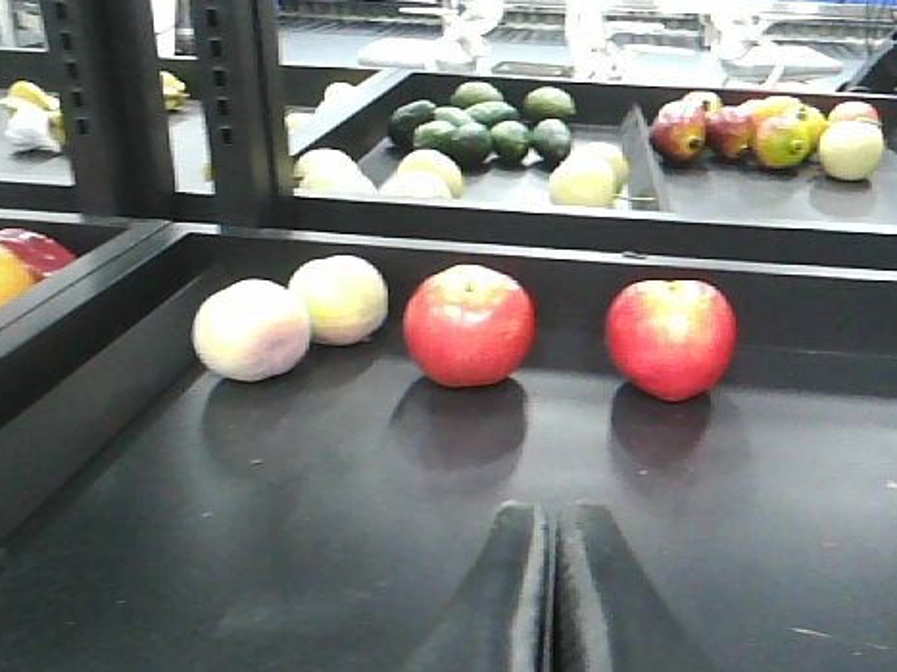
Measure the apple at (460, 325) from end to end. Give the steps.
Physical span: about 9.9 cm
Edge pixels: (404, 325), (534, 325)
Apparent span = 534 - 404 = 130 px
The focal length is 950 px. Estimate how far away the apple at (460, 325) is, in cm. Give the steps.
Distance from the camera = focal length * physical span / apparent span = 950 * 9.9 / 130 = 72.3 cm
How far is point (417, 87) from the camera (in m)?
1.570
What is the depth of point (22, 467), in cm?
57.1
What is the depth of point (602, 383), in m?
0.758
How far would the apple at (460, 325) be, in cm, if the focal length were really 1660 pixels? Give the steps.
Distance from the camera = focal length * physical span / apparent span = 1660 * 9.9 / 130 = 126.4 cm
